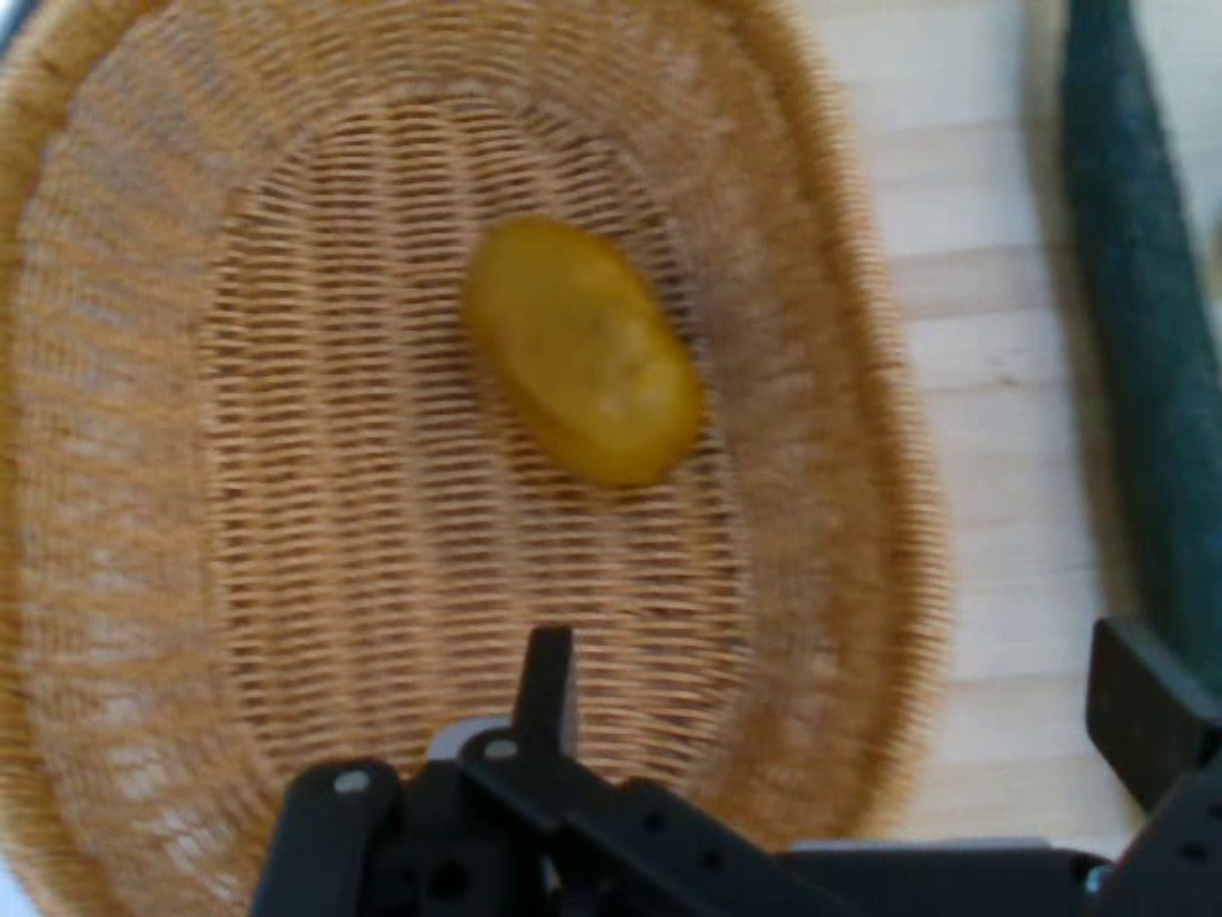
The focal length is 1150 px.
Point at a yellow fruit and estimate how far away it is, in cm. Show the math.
Position in the image: (596, 371)
Opposite edges: (503, 222), (661, 475)
Size in the image = √((661 − 503)² + (475 − 222)²) = 298 px
Real size ≈ 9.1 cm
Distance from the camera = focal length × real size / size in the image = 1150 × 9.1 / 298 = 35.1 cm
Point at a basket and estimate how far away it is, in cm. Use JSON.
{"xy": [291, 533], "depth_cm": 37.6}
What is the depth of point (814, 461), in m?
0.359
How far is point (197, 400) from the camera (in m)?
0.388
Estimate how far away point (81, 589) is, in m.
0.347
